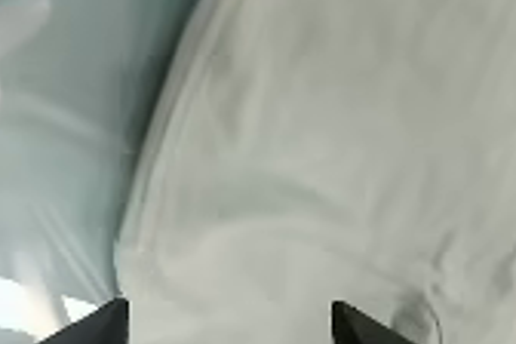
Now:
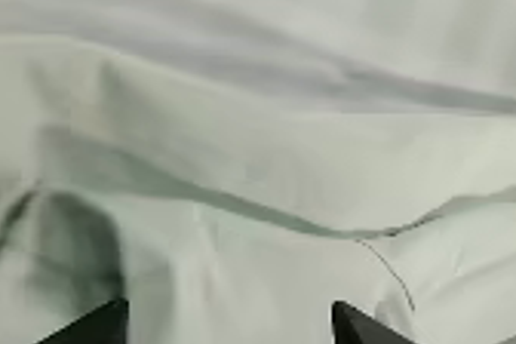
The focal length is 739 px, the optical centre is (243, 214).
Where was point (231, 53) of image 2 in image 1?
out of view
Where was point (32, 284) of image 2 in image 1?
out of view
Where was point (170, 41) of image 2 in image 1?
out of view
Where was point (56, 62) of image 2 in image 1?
out of view
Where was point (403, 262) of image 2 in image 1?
out of view
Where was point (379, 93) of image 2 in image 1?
out of view
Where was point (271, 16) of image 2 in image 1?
out of view
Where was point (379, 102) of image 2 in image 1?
out of view
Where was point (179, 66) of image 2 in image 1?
out of view
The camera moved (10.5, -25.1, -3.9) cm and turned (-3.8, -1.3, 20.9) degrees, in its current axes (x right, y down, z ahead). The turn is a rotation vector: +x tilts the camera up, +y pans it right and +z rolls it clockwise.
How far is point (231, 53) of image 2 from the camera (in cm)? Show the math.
In image 1: out of view, so can't triangulate
Estimated depth ≈ 24.6 cm
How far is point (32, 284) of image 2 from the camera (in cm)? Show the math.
In image 1: out of view, so can't triangulate
Estimated depth ≈ 22.4 cm
